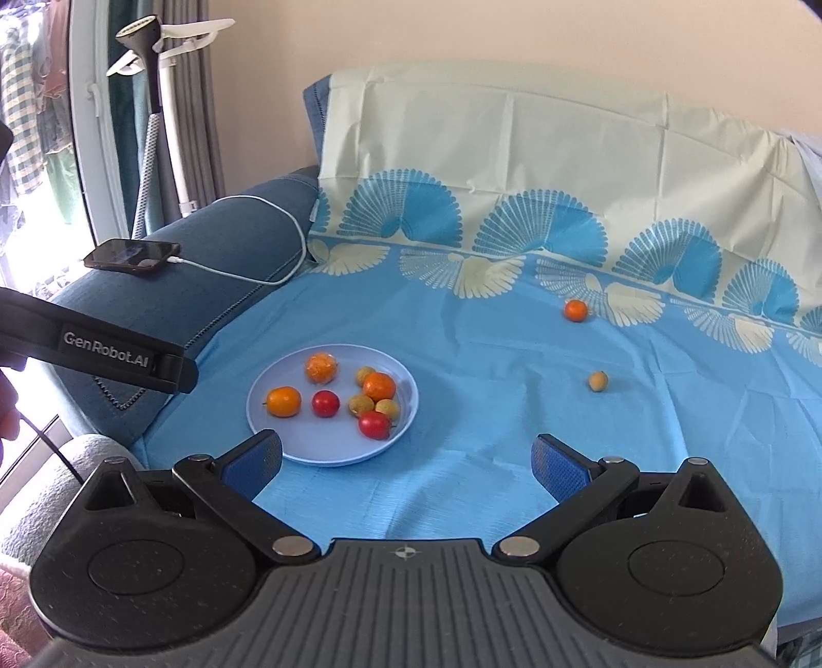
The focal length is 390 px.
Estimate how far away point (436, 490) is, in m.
0.351
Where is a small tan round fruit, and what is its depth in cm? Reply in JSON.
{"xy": [597, 381], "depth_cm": 46.0}
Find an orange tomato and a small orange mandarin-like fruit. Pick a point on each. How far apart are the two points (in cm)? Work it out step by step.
Orange tomato: pixel (378, 386), depth ≈ 44.1 cm
Small orange mandarin-like fruit: pixel (321, 367), depth ≈ 46.7 cm
Gap in the image plane ≈ 7.5 cm
Depth gap = 46.7 - 44.1 = 2.6 cm
Total distance = sqrt(gap in the image plane^2 + depth gap^2) = sqrt(7.5^2 + 2.6^2) = 7.9 cm
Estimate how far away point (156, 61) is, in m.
0.562
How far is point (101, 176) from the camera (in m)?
0.830
